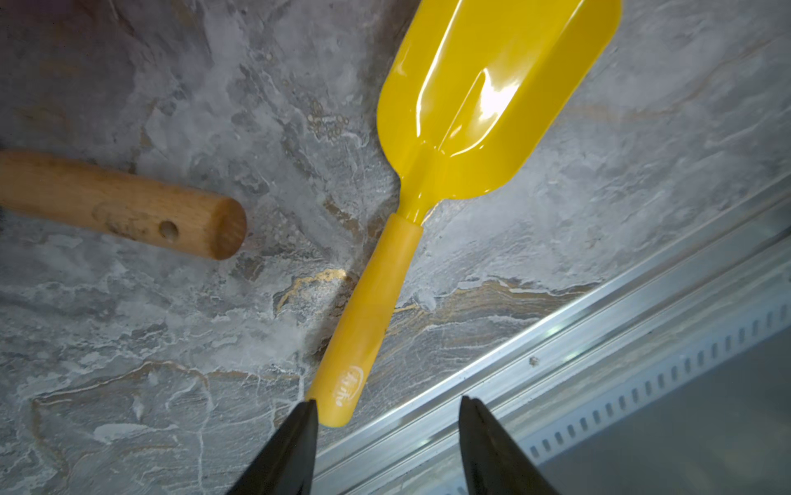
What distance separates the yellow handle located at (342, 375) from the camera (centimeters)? It's roughly 13.2 cm from the lens.
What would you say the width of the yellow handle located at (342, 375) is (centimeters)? Something like 2.2 cm.
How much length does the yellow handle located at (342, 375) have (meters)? Maybe 0.100 m.
